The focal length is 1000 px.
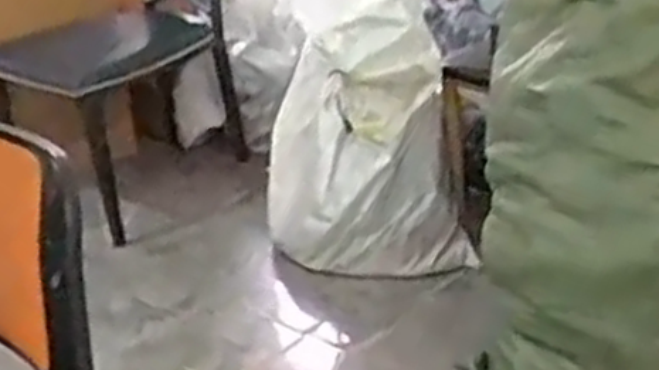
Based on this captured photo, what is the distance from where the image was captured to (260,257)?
8.521 feet

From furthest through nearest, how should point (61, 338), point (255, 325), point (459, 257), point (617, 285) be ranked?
point (459, 257) > point (255, 325) > point (617, 285) > point (61, 338)

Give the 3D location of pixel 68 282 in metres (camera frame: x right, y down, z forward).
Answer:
(-0.279, 0.105, 1.093)

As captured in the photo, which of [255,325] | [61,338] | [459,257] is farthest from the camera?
[459,257]

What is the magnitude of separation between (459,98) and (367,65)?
0.262 m

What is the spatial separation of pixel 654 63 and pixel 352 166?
846 mm

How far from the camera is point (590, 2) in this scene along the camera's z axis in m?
1.612

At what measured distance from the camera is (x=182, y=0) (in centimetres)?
278.9

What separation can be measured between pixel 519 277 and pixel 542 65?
1.253 ft

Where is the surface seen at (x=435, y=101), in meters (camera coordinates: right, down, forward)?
(0.245, -0.193, 2.300)

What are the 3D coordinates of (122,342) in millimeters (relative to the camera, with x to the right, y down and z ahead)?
(-463, 353, 2284)

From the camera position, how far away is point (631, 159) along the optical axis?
1.531 metres

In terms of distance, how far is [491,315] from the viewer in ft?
6.075

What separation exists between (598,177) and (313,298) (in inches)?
37.80

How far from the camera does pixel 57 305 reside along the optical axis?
1.117 meters

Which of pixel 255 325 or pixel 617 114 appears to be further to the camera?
pixel 255 325

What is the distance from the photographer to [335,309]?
2335mm

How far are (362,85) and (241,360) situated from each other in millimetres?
666

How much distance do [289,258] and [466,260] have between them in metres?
0.434

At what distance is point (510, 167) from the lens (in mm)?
1725

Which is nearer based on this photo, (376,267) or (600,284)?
(600,284)

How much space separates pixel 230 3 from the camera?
9.618 feet
